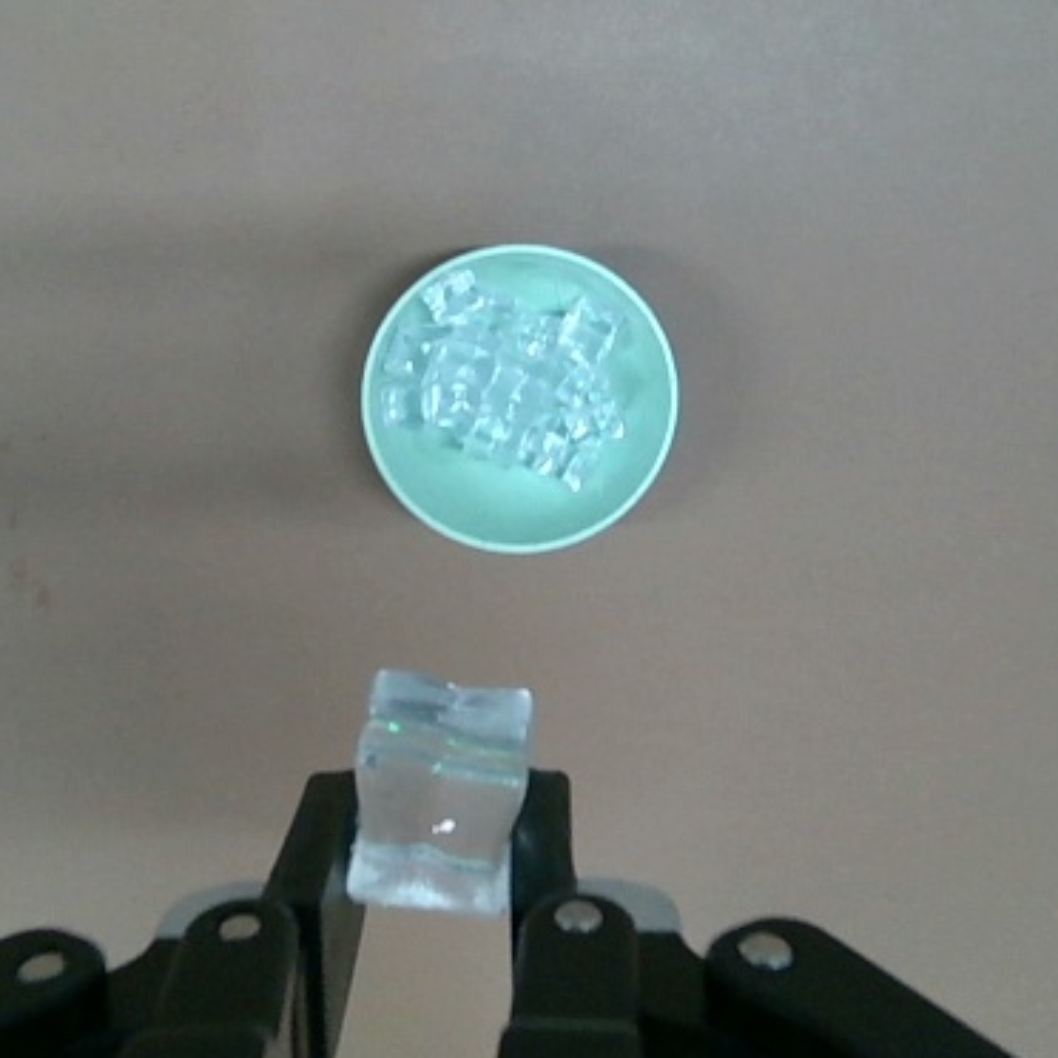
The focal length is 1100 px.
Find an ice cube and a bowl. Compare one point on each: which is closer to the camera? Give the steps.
Ice cube: at (447, 752), depth ≈ 14.9 cm
Bowl: at (496, 510), depth ≈ 50.5 cm
Comparison: 14.9 < 50.5
Closer to the camera: ice cube
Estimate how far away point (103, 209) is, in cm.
49.6
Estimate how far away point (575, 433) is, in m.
0.504
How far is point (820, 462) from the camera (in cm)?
53.2
